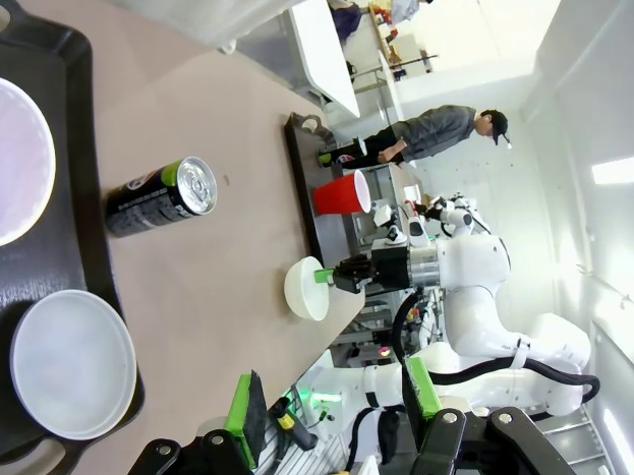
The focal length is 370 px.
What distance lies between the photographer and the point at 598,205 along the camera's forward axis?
8.678 ft

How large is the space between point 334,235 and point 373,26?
3280 mm

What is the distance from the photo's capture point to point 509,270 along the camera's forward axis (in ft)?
1.910

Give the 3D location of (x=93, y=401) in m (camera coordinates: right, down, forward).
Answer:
(-0.181, 0.132, 0.240)

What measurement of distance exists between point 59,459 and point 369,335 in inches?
98.00

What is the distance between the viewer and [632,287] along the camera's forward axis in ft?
7.181

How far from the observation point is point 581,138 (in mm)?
2746

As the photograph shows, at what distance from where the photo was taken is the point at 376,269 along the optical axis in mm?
630

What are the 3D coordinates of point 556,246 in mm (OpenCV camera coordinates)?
(2694, 96, 3561)

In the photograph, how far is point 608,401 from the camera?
8.085ft

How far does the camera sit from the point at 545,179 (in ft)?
11.835

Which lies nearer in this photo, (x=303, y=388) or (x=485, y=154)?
(x=303, y=388)

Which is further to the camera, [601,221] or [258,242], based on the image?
[601,221]

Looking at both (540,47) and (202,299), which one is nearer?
(202,299)

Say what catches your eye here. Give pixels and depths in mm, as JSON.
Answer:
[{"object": "worktop", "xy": [215, 297], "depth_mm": 467}, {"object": "tray", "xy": [83, 144], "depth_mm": 290}, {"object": "can", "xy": [158, 195], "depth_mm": 288}, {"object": "white bowl", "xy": [66, 362], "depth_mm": 250}]

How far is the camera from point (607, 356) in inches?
102.60

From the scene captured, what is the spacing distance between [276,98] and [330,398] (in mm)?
740

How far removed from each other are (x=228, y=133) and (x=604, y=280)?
348.7cm
